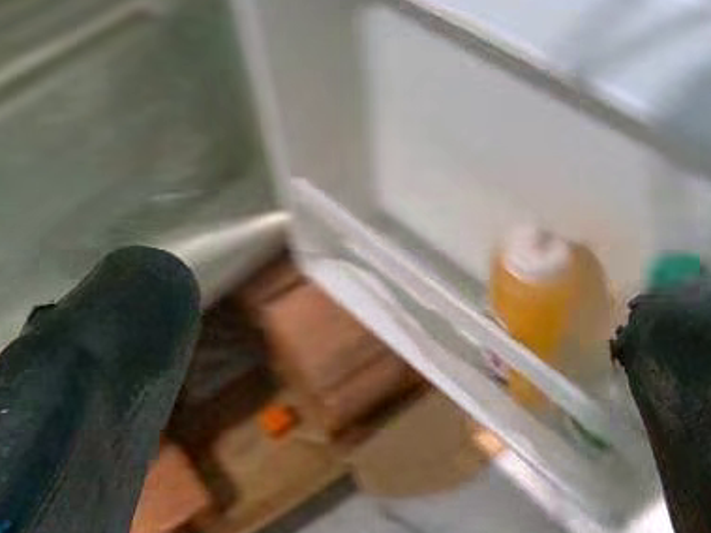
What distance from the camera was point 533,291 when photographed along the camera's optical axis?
1.364 ft

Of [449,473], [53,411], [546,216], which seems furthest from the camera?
[449,473]

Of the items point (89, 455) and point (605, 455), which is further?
point (605, 455)

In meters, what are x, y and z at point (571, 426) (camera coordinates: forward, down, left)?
(0.463, 0.097, -0.130)

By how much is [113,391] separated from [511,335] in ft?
1.275

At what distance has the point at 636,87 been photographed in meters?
0.290

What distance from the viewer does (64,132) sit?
21.40 inches

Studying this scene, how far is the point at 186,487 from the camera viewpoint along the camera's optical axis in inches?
30.53

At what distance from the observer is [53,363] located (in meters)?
0.070

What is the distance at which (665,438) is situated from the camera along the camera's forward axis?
0.310 feet

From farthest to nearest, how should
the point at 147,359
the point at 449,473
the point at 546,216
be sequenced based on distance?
the point at 449,473
the point at 546,216
the point at 147,359

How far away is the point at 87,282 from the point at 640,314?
0.071m

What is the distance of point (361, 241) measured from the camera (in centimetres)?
54.8

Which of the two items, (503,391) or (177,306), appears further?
(503,391)

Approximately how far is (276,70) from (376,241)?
133 mm

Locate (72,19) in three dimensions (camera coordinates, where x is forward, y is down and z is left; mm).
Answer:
(573, -187, 215)

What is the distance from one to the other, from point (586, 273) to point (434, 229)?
15.6 cm

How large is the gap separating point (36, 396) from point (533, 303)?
0.376m

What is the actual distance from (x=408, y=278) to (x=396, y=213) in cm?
10.2

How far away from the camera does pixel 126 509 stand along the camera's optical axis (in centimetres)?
8.2

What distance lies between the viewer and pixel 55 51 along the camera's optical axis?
1.827 feet

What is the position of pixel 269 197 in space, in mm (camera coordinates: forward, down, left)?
(603, -54, 69)

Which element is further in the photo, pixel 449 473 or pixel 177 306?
pixel 449 473
